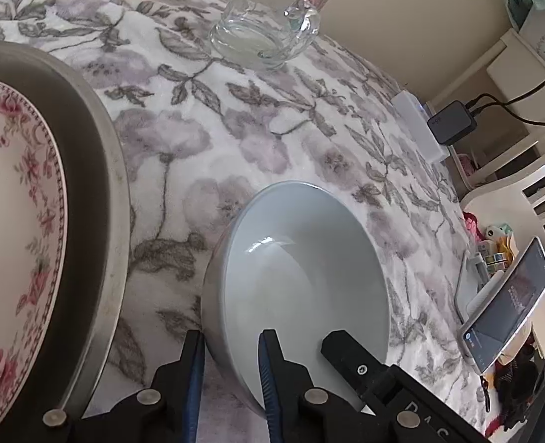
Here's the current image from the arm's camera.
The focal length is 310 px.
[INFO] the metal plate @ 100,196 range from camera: 97mm
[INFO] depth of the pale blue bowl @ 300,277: 163mm
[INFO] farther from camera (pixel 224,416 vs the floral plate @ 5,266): pixel 224,416
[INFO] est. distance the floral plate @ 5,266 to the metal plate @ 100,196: 54mm
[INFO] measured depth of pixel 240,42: 255mm
